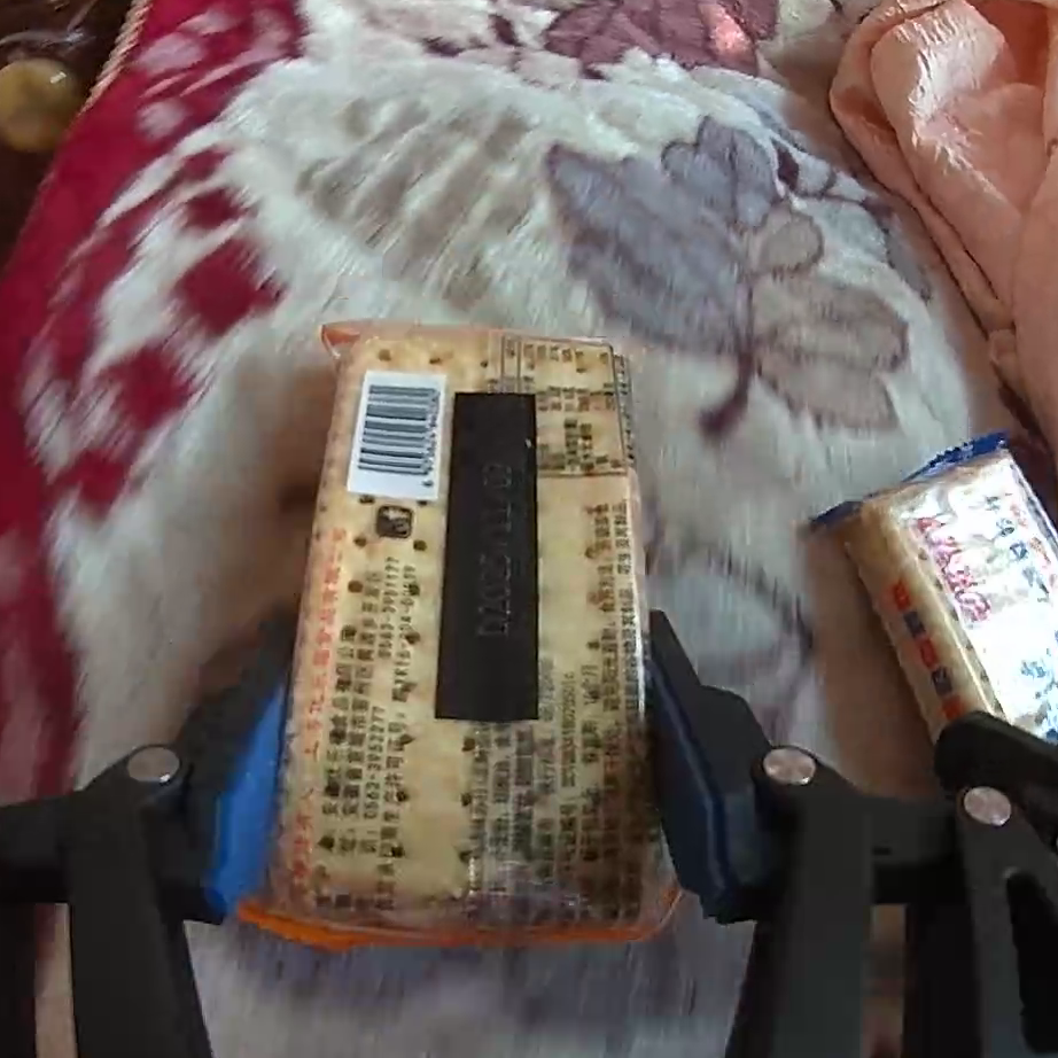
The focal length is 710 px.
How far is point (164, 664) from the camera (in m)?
0.129
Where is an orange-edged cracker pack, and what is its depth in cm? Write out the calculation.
Location: (479, 622)
Endpoints: (300, 631), (644, 652)
Size in the image = √((644 - 300)² + (652 - 631)²) = 345 px
Physical size ≈ 5.2 cm
Depth = focal length × physical size / size in the image = 710 × 5.2 / 345 = 10.7 cm
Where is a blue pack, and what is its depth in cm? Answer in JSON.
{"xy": [1004, 611], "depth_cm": 12.4}
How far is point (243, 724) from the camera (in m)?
0.085
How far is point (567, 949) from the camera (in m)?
0.100
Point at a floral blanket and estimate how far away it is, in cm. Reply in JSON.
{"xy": [591, 116], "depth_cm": 21.8}
